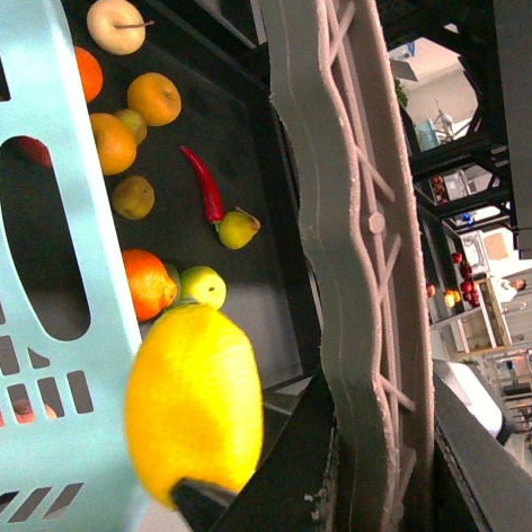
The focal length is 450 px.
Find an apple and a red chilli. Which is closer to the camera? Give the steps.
Apple: at (116, 23), depth ≈ 64.7 cm
Red chilli: at (204, 185), depth ≈ 80.8 cm
Comparison: 64.7 < 80.8
Closer: apple
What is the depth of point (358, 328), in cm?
6.5
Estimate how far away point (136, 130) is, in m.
0.65
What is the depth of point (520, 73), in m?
0.51
